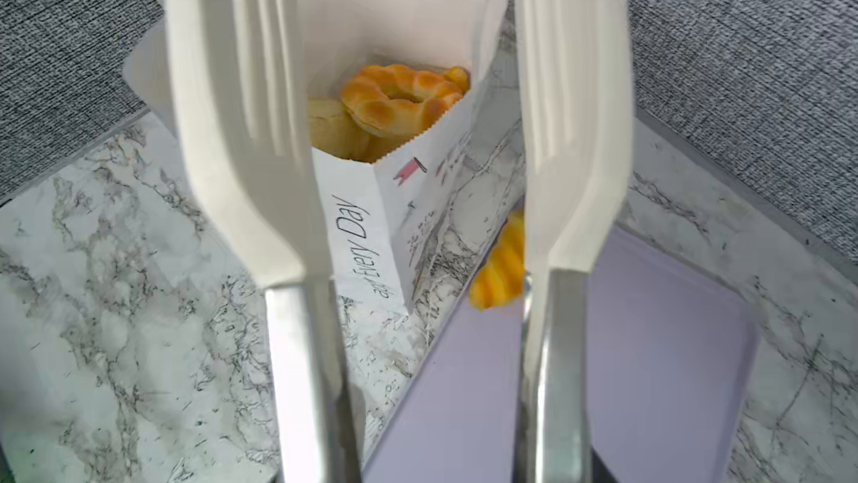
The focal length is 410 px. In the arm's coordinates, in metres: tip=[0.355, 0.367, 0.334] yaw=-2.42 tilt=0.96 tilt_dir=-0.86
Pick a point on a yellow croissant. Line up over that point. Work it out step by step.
Yellow croissant: pixel (497, 285)
Where the gripper would land: (436, 431)
Gap right in the image ~ 0.059 m
Gap up in the image ~ 0.117 m
Image right, in the arm's axes = (cos(yaw), sin(yaw)) = (cos(-2.42), sin(-2.42)) = (-0.751, -0.661)
Image up, in the arm's axes = (-sin(yaw), cos(yaw)) = (0.661, -0.751)
Move = gap right * image right + gap up * image up = 0.059 * (-0.751, -0.661) + 0.117 * (0.661, -0.751) = (0.033, -0.127) m
Goal = tip + move = (0.355, 0.367) + (0.033, -0.127) = (0.388, 0.240) m
Length of the move = sqrt(0.033**2 + (-0.127)**2) = 0.131 m
Lined up before moving (within 0.02 m)? 0.131 >= 0.02, so no
